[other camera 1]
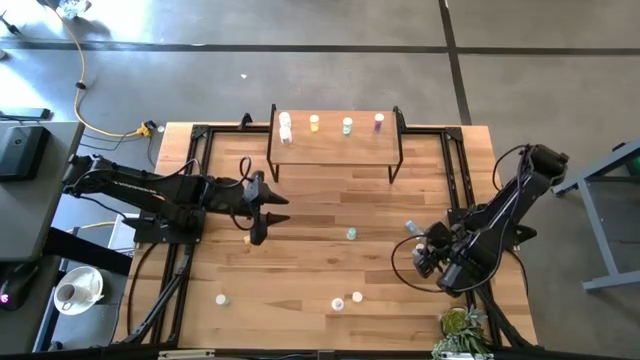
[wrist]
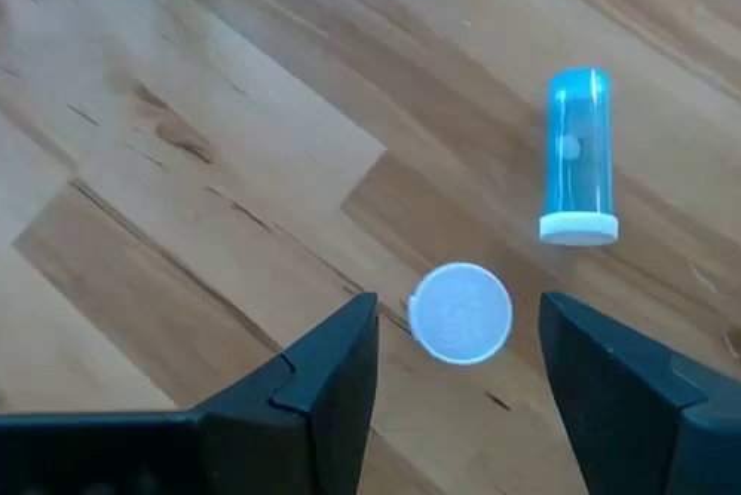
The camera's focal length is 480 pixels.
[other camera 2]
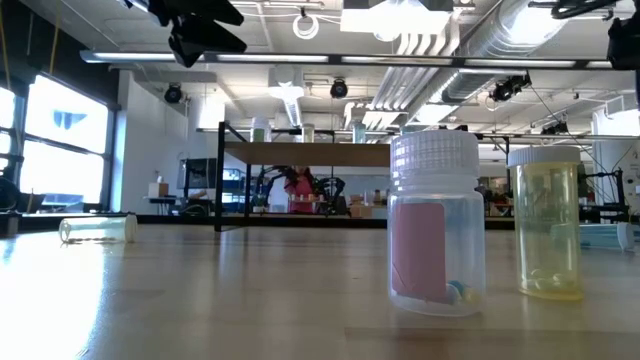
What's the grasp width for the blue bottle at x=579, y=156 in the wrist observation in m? About 0.022 meters
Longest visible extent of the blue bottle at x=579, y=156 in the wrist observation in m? About 0.066 meters
